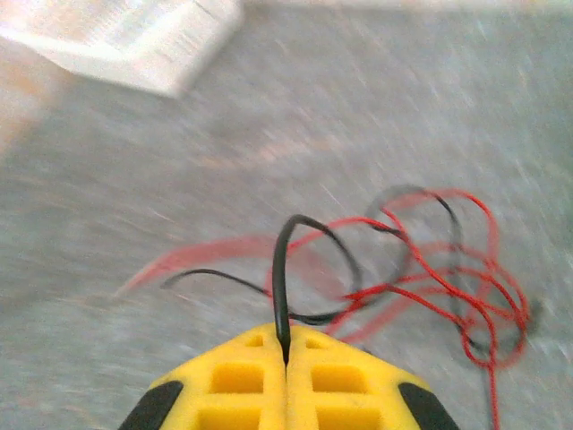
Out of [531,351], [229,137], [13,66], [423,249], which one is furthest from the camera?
[13,66]

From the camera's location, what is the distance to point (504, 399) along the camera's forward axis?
0.784 feet

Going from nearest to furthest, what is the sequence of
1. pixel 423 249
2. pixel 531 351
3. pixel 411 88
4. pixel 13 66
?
pixel 531 351 → pixel 423 249 → pixel 411 88 → pixel 13 66

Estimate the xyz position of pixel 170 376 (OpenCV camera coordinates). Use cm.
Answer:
(-2.3, 3.1, 6.6)

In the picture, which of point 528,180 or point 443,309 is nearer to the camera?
point 443,309

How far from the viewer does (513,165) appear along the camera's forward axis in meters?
0.32

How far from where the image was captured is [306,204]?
1.172 ft

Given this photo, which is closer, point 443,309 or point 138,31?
point 443,309

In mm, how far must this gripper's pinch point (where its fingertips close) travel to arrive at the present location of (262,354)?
21

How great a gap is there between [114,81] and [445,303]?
0.56 meters

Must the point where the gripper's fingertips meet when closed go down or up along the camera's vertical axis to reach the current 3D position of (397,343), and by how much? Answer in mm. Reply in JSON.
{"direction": "down", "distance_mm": 68}

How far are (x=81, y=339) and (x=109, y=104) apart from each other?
1.177 feet

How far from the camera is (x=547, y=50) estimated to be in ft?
1.21

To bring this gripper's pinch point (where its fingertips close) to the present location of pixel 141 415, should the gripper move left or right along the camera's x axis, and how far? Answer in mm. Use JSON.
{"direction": "left", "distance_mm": 24}

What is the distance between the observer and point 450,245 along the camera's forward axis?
0.30 metres

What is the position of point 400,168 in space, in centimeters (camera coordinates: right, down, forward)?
(11.0, -4.3, 34.8)

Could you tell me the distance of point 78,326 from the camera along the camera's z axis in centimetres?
36.1

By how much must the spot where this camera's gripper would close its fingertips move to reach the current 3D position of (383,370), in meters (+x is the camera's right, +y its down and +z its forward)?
(0.018, -0.004, -0.026)

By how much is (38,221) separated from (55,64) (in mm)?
368

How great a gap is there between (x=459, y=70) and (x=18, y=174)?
2.030 feet

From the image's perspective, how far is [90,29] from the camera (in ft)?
2.08

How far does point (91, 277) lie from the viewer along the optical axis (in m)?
0.39

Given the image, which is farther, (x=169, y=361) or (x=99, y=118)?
(x=99, y=118)

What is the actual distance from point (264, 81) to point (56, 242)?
332mm

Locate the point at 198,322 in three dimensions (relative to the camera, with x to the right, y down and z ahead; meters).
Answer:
(-0.086, 0.103, 0.328)

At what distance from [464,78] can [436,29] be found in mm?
93

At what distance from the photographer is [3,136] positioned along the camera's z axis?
0.62m
